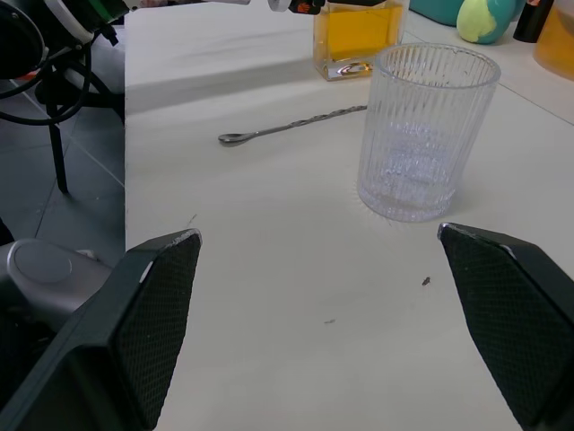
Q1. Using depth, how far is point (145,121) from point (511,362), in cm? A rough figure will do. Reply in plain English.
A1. The estimated distance from point (511,362) to point (145,121) is 34 cm.

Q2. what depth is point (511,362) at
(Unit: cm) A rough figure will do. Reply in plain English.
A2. The z-distance from the camera to point (511,362) is 7 cm.

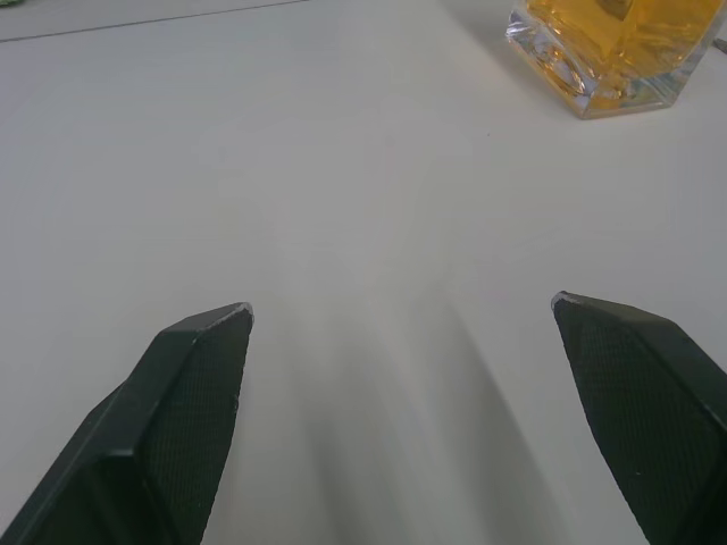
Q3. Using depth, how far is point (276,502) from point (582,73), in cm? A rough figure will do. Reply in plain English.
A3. The estimated distance from point (582,73) to point (276,502) is 21 cm.

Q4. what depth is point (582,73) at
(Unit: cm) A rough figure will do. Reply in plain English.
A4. The z-distance from the camera to point (582,73) is 20 cm.

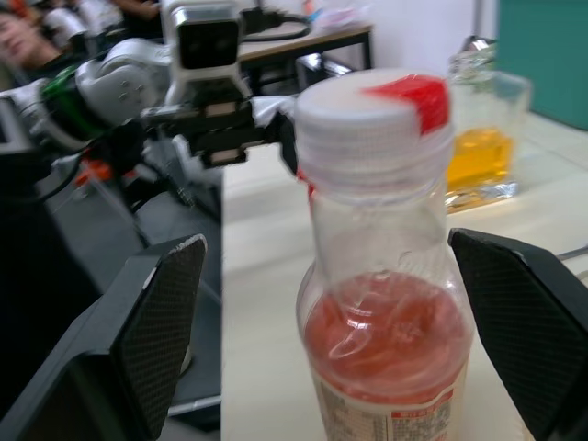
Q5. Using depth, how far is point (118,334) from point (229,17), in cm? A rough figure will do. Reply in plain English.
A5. The estimated distance from point (229,17) to point (118,334) is 21 cm.

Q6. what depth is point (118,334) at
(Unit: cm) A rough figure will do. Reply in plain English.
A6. The z-distance from the camera to point (118,334) is 6 cm.

